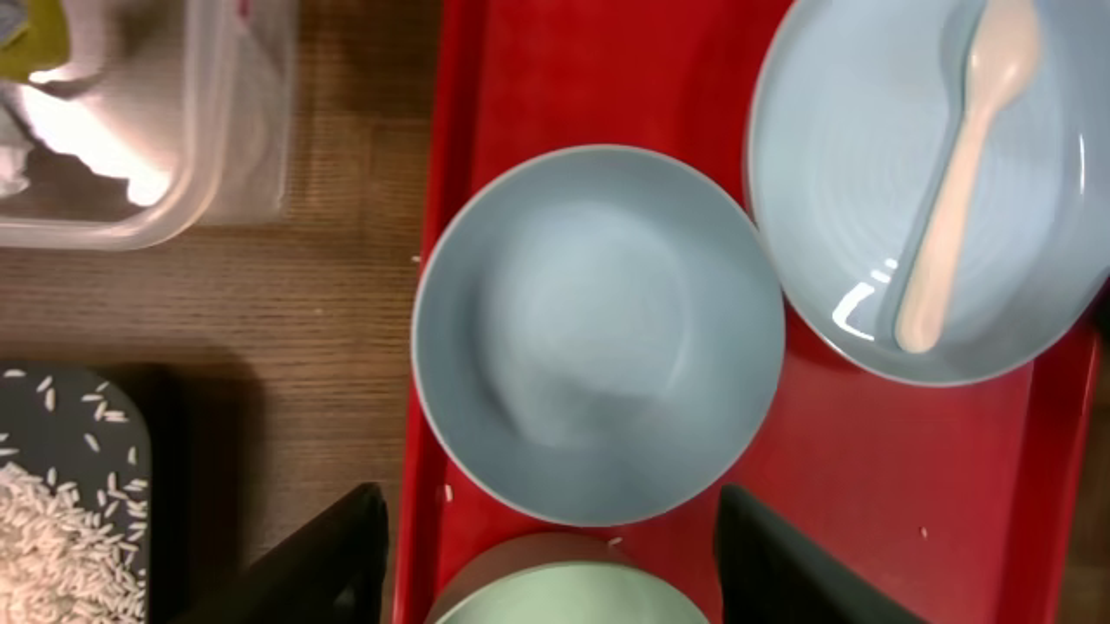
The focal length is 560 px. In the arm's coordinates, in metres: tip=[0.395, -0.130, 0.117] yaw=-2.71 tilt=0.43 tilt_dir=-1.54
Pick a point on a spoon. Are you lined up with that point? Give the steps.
Spoon: at (1003, 58)
Spot straight below the gripper: (496, 383)
Offset right in the picture ≈ 0.210 m
Offset up in the picture ≈ 0.137 m
Picture right, in the arm's axes = (cos(yaw), sin(yaw)) = (cos(-2.71), sin(-2.71)) = (-0.908, -0.418)
Picture up, in the arm's axes = (-sin(yaw), cos(yaw)) = (0.418, -0.908)
Move = offset right · picture right + offset up · picture up = 0.210 · (-0.908, -0.418) + 0.137 · (0.418, -0.908) = (-0.133, -0.212) m
Goal = tip + move = (0.395, -0.130) + (-0.133, -0.212) = (0.262, -0.342) m
Length of the move = √((-0.133)² + (-0.212)²) = 0.250 m
Lined up (within 0.02 m)? 0.250 ≥ 0.02, so no
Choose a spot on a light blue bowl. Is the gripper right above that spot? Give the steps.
Light blue bowl: at (599, 338)
Spot straight below the gripper: (496, 383)
Offset right in the picture ≈ 0.040 m
Offset up in the picture ≈ 0.017 m
Picture right, in the arm's axes = (cos(yaw), sin(yaw)) = (cos(-2.71), sin(-2.71)) = (-0.908, -0.418)
Picture up, in the arm's axes = (-sin(yaw), cos(yaw)) = (0.418, -0.908)
Move = offset right · picture right + offset up · picture up = 0.040 · (-0.908, -0.418) + 0.017 · (0.418, -0.908) = (-0.029, -0.032) m
Goal = tip + move = (0.395, -0.130) + (-0.029, -0.032) = (0.366, -0.162) m
Length of the move = √((-0.029)² + (-0.032)²) = 0.043 m
Lined up (within 0.02 m)? 0.043 ≥ 0.02, so no
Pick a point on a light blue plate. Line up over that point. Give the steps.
Light blue plate: at (857, 110)
Spot straight below the gripper: (496, 383)
Offset right in the picture ≈ 0.148 m
Offset up in the picture ≈ 0.113 m
Picture right, in the arm's axes = (cos(yaw), sin(yaw)) = (cos(-2.71), sin(-2.71)) = (-0.908, -0.418)
Picture up, in the arm's axes = (-sin(yaw), cos(yaw)) = (0.418, -0.908)
Move = offset right · picture right + offset up · picture up = 0.148 · (-0.908, -0.418) + 0.113 · (0.418, -0.908) = (-0.087, -0.164) m
Goal = tip + move = (0.395, -0.130) + (-0.087, -0.164) = (0.308, -0.294) m
Length of the move = √((-0.087)² + (-0.164)²) = 0.186 m
Lined up already (within 0.02 m)? 0.186 ≥ 0.02, so no
